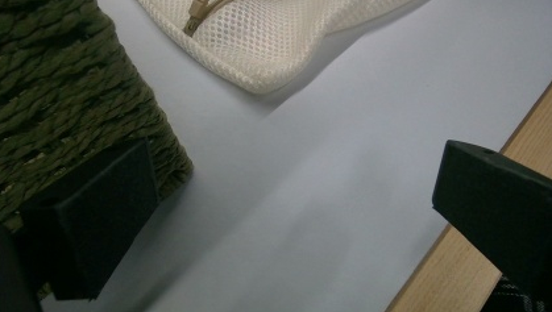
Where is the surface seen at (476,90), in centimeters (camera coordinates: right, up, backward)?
(11.6, 3.8, -16.5)

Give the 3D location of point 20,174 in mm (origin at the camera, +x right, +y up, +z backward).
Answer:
(-72, -5, -79)

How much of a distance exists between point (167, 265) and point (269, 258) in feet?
0.143

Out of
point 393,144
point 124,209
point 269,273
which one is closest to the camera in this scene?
point 124,209

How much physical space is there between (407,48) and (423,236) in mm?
119

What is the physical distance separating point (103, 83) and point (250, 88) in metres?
0.091

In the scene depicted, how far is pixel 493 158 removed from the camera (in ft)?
0.237

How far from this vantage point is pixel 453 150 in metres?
0.081

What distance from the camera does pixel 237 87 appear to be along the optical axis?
0.168 m

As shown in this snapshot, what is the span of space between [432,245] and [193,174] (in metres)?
0.115

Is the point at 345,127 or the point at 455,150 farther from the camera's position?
the point at 345,127

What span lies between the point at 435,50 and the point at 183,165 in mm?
167

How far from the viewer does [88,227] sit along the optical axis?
2.30 inches

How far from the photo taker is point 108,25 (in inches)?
2.82

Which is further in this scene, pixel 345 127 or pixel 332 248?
pixel 345 127

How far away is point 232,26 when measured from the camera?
175 millimetres

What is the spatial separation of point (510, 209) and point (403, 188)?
0.072 metres

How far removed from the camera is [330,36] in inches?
7.24

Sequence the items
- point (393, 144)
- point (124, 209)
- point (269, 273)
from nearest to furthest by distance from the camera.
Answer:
1. point (124, 209)
2. point (269, 273)
3. point (393, 144)

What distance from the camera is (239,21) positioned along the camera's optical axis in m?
0.177

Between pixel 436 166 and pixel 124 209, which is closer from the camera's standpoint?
pixel 124 209

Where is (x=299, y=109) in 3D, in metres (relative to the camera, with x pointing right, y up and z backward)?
(0.013, 0.026, -0.160)

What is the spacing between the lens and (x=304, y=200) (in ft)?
0.442
